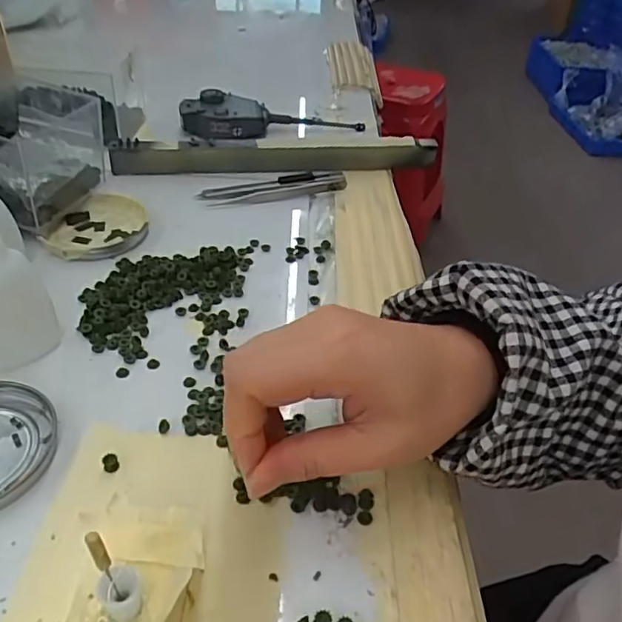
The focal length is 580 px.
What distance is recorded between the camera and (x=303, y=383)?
22.3 cm

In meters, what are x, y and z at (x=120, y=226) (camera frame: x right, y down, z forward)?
(-0.149, -0.065, 0.453)

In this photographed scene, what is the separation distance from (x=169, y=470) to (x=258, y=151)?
1.043 feet

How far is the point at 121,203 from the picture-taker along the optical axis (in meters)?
0.466

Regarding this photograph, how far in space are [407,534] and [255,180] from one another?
35.2 centimetres

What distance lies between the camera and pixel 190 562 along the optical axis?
0.221 meters

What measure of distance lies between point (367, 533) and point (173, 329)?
0.578 ft

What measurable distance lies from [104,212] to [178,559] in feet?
1.037

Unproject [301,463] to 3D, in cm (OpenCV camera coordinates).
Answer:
(-0.4, 6.2, 23.7)

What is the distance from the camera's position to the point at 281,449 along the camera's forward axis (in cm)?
23.5

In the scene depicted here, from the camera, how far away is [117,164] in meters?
0.509

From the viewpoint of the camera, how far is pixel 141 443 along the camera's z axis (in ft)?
0.987

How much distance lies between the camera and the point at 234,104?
22.89 inches

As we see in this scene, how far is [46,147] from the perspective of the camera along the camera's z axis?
1.500 feet

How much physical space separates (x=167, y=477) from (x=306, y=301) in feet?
0.526

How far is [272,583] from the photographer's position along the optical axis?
248 millimetres

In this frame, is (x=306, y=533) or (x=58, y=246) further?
(x=58, y=246)

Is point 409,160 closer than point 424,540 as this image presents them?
No

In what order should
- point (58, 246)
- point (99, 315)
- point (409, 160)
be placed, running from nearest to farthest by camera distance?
point (99, 315) < point (58, 246) < point (409, 160)

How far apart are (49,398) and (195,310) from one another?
10.8 centimetres

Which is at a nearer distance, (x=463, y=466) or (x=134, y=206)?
(x=463, y=466)

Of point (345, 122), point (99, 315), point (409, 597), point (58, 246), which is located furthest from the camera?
point (345, 122)

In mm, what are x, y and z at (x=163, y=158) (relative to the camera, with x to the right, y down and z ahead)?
(-130, -134, 510)
